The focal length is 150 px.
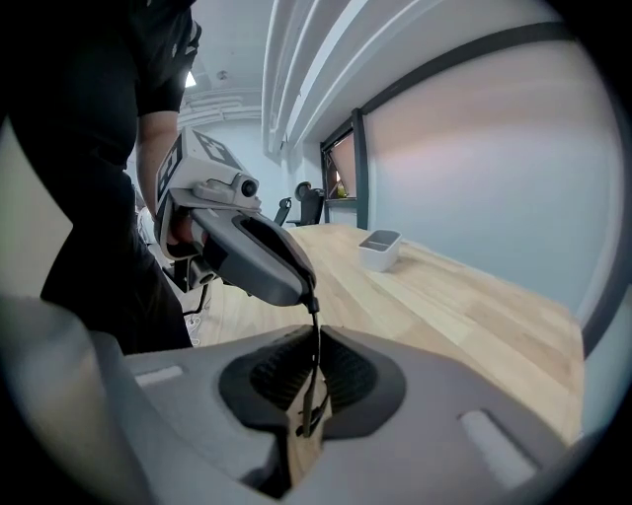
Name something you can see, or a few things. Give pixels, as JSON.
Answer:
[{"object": "grey box", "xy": [379, 249]}, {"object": "glasses", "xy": [316, 347]}]

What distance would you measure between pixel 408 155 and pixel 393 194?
32.3cm

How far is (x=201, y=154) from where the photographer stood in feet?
0.30

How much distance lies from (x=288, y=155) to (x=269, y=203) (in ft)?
3.35

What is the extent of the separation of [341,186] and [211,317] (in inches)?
83.39

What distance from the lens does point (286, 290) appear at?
0.09m

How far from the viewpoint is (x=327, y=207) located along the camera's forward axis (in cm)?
229.9

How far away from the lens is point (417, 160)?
2.592ft

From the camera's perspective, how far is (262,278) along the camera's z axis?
0.297ft

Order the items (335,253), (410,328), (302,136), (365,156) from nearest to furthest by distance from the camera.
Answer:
(410,328)
(335,253)
(365,156)
(302,136)

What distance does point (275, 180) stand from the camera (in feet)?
9.14

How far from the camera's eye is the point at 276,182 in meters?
2.81

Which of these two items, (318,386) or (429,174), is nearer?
(318,386)

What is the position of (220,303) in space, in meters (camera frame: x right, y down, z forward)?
(-0.219, 0.120, 0.298)

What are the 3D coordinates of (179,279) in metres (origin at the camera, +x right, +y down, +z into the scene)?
(-0.145, 0.030, 0.123)

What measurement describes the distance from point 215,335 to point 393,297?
13.68 inches

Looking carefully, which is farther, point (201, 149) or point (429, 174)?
point (429, 174)

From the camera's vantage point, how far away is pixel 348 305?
279 mm
